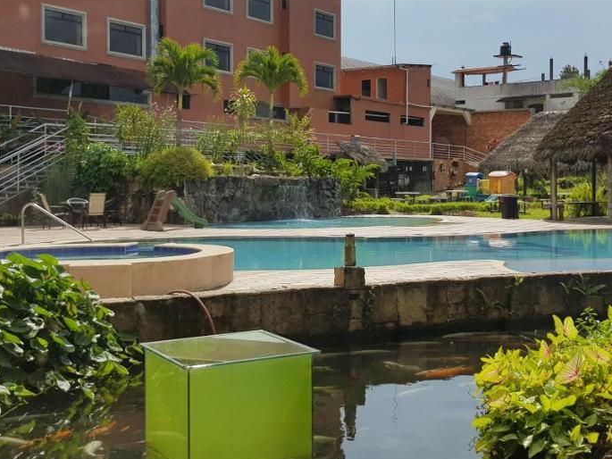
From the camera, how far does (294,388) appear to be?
430 centimetres

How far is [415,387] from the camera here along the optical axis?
23.3 feet

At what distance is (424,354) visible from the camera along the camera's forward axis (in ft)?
27.3

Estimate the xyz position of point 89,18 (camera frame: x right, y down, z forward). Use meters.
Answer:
(-6.79, -6.66, 26.55)

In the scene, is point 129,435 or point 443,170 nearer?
point 129,435

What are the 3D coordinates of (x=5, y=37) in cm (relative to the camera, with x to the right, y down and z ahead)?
(-845, -542, 2395)

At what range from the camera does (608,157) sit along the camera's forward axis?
21433 mm

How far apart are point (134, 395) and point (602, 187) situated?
33382 mm

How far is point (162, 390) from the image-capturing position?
4323 millimetres

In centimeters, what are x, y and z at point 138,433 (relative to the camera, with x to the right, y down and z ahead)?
(-112, 136, 570)

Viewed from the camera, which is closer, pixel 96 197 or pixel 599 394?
pixel 599 394

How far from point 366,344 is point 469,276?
1631mm

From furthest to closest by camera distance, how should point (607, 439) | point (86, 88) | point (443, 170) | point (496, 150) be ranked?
1. point (443, 170)
2. point (496, 150)
3. point (86, 88)
4. point (607, 439)

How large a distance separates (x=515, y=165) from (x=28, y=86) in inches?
713

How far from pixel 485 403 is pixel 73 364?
120 inches

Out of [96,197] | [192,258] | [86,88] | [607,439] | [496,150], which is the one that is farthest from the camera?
[496,150]

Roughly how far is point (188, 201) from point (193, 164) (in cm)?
97

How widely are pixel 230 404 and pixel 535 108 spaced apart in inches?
1944

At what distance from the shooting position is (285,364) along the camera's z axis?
4.23 metres

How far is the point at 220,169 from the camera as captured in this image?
23.9m

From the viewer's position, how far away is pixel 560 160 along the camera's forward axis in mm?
22676

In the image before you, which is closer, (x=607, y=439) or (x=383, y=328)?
(x=607, y=439)

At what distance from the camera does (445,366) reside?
782 cm
